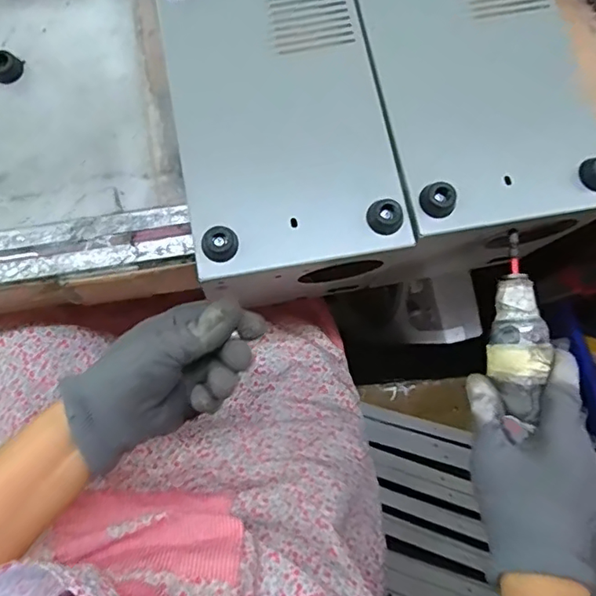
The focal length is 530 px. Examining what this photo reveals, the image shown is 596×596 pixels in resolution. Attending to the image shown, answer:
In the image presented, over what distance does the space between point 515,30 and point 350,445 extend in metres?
0.367

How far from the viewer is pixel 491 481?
0.368 meters

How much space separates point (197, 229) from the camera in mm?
367

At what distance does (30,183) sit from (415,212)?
0.937ft

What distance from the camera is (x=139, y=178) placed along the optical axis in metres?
0.384

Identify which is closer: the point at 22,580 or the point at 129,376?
the point at 22,580

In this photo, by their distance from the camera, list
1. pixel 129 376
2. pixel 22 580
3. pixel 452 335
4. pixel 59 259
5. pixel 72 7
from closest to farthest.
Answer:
1. pixel 22 580
2. pixel 129 376
3. pixel 59 259
4. pixel 72 7
5. pixel 452 335

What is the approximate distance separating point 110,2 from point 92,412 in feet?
1.067

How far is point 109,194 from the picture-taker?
37.9cm

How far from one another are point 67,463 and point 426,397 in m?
0.606

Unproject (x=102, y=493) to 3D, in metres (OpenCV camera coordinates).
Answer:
(-0.163, 0.162, 0.431)

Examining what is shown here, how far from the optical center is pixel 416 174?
1.289 ft

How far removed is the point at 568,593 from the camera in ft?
1.107

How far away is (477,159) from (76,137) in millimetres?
303

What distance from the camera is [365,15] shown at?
409 millimetres

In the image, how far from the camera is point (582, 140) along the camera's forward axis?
1.328ft

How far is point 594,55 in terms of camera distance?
17.27 inches

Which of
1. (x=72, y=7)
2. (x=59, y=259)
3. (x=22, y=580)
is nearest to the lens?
(x=22, y=580)

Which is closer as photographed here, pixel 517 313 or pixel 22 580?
pixel 22 580

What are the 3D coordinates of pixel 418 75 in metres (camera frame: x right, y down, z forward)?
(0.091, -0.171, 0.409)

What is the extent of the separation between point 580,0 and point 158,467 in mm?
514

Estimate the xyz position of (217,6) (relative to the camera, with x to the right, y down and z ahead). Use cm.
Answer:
(-6.3, -22.7, 39.7)

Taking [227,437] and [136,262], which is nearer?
[136,262]
